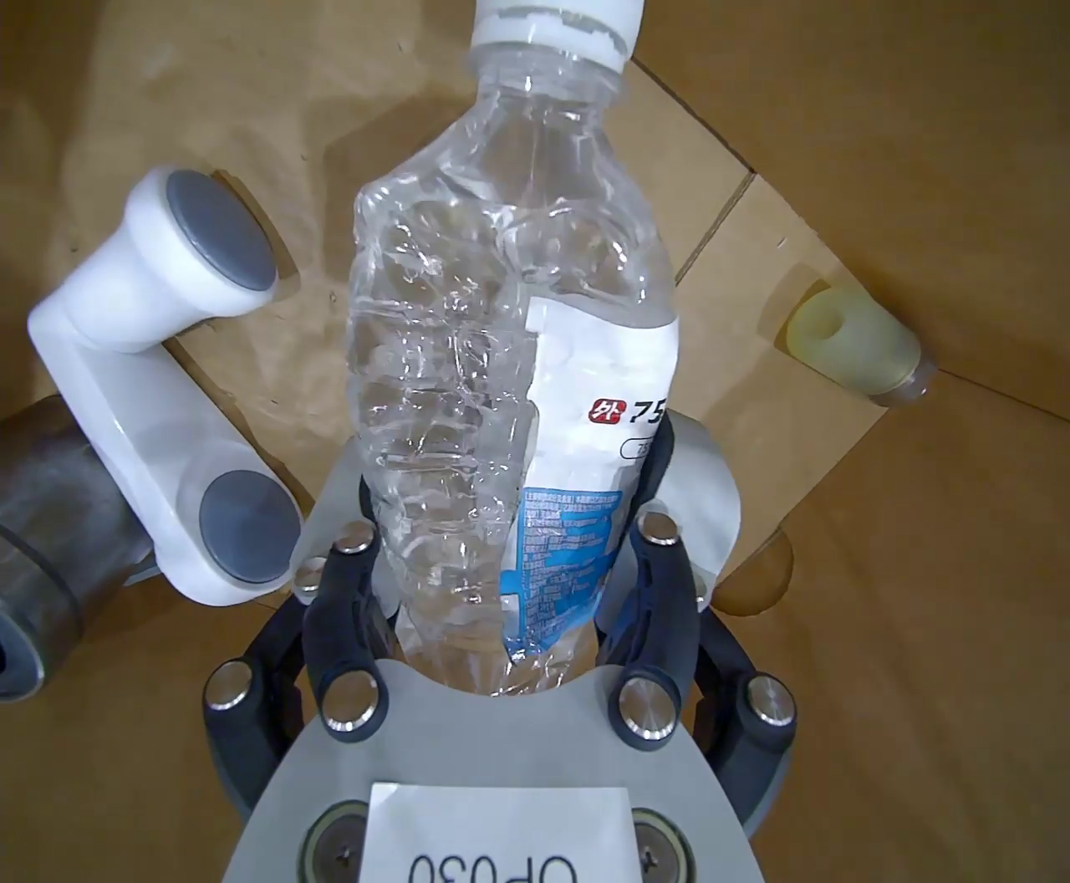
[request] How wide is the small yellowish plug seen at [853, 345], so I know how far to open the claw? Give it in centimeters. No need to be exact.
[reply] 3 centimeters
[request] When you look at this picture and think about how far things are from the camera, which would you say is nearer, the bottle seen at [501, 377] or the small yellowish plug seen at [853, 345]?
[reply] The bottle
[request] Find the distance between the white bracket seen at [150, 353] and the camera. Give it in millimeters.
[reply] 101 millimeters
